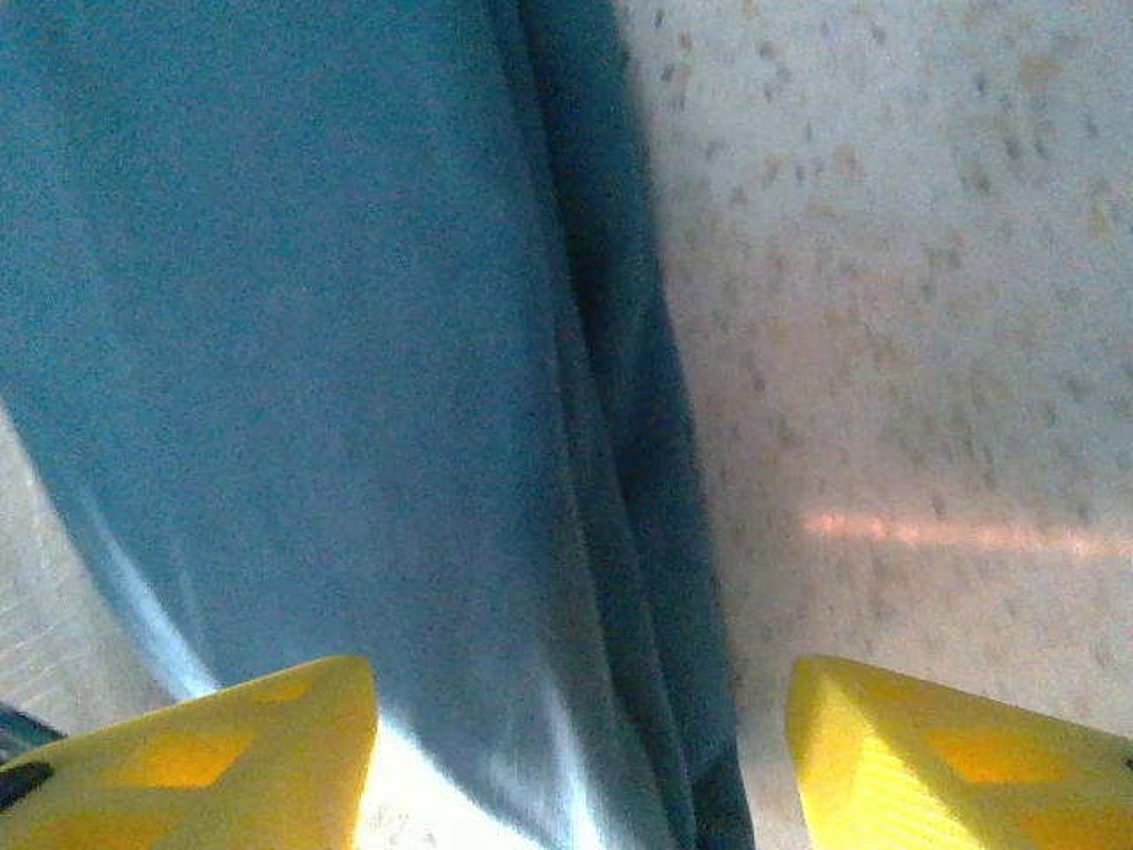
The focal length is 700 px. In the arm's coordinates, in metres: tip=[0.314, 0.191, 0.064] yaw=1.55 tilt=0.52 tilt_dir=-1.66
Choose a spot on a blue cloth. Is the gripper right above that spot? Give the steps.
Blue cloth: pixel (344, 390)
Spot straight below the gripper: (711, 513)
Offset right in the image ≈ -0.072 m
Offset up in the image ≈ 0.019 m
Image right, in the arm's axes = (cos(yaw), sin(yaw)) = (cos(1.55), sin(1.55)) = (0.021, 1.000)
Image up, in the arm's axes = (-sin(yaw), cos(yaw)) = (-1.000, 0.021)
Move = offset right × image right + offset up × image up = -0.072 × (0.021, 1.000) + 0.019 × (-1.000, 0.021) = (-0.021, -0.072) m
Target = tip + move = (0.314, 0.191) + (-0.021, -0.072) = (0.293, 0.119) m
Distance to move = √((-0.021)² + (-0.072)²) = 0.075 m
Lined up (within 0.02 m)? 0.075 ≥ 0.02, so no
